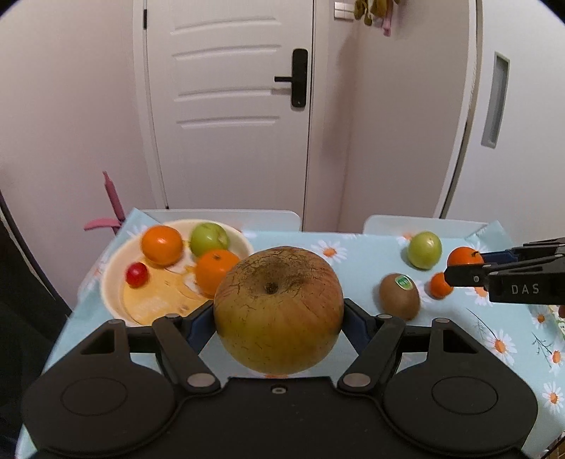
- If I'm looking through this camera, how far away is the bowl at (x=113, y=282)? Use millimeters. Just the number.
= 289
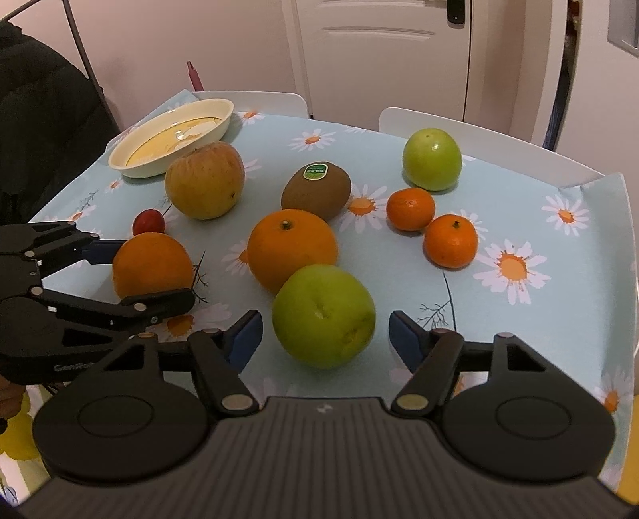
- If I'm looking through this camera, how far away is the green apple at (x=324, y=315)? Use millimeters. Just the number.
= 130
